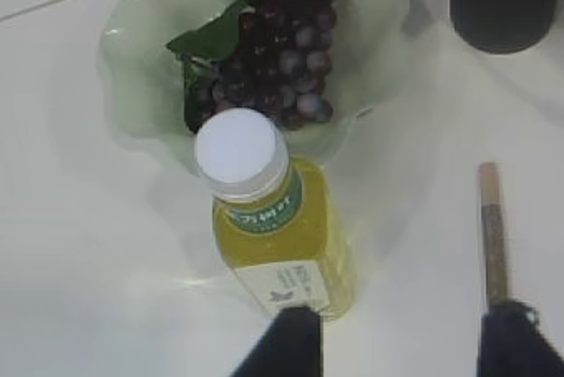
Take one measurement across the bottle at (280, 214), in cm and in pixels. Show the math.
Actual span: about 6.1 cm
Edges: (216, 237), (329, 198)
Apparent span = sqrt((329 - 216)^2 + (237 - 198)^2) = 120 px
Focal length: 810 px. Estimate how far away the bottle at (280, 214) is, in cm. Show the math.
Distance from the camera = focal length * actual span / apparent span = 810 * 6.1 / 120 = 41.2 cm
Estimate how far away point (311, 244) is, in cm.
41.8
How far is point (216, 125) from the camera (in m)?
0.36
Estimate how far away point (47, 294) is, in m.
0.56
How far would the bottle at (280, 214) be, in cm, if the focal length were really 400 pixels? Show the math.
Distance from the camera = focal length * actual span / apparent span = 400 * 6.1 / 120 = 20.3 cm
